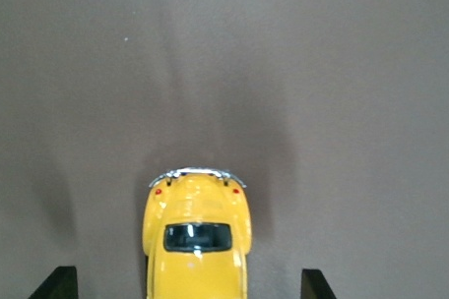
The TCP must translate sideways to align with the car at x=195, y=280, by 0.2 cm right.
